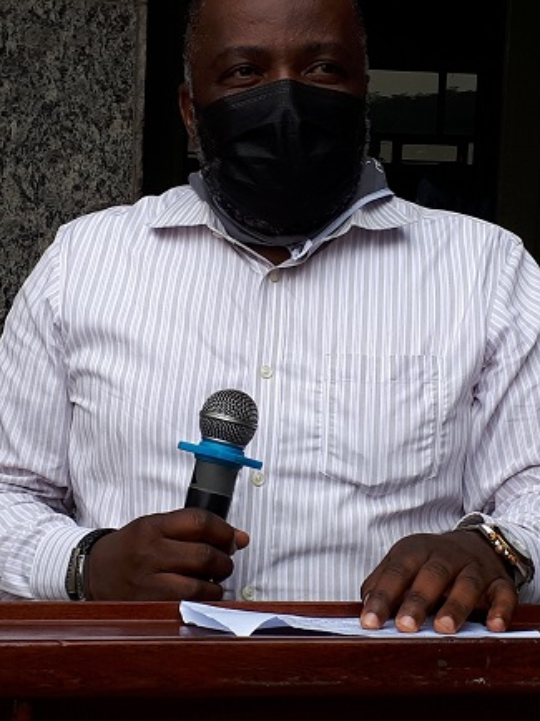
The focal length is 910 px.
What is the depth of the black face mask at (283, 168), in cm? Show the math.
Edge pixels: (196, 136), (368, 136)
Real span ≈ 15.5 cm
Span in the image = 368 - 196 = 172 px
Depth = focal length · real span / span in the image = 910 · 15.5 / 172 = 82.0 cm
